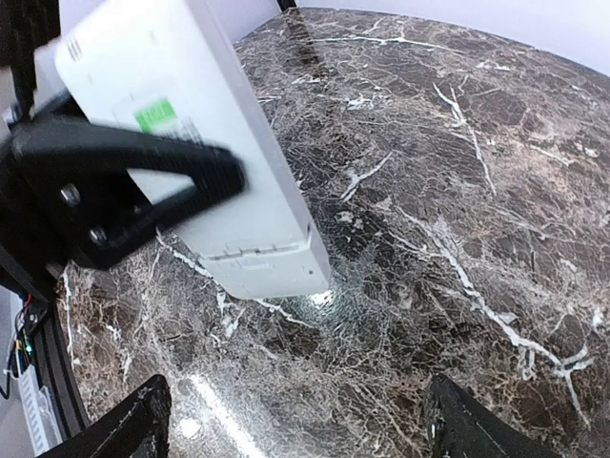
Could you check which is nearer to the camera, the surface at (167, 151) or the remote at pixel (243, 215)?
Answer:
the surface at (167, 151)
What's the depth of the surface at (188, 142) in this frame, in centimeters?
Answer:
9.6 cm
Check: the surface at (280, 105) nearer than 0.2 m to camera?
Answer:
nope
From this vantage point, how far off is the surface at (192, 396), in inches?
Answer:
9.3 in
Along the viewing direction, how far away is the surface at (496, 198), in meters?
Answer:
0.237 m
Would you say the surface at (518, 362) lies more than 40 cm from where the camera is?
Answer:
nope
